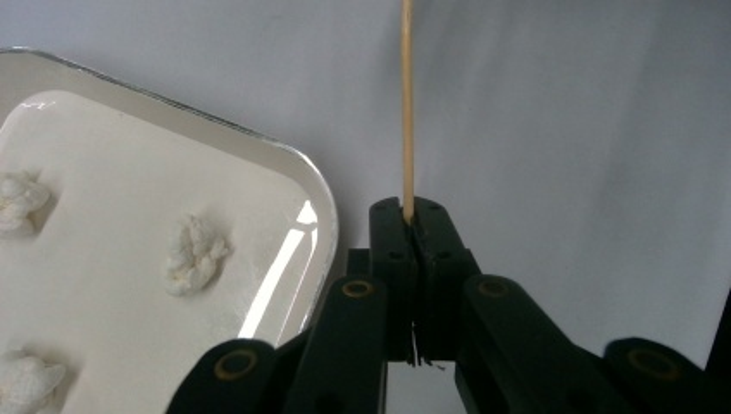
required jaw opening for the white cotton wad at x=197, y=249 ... 1.6 centimetres
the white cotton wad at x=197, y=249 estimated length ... 2.6 centimetres
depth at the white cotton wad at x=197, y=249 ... 12.7 centimetres
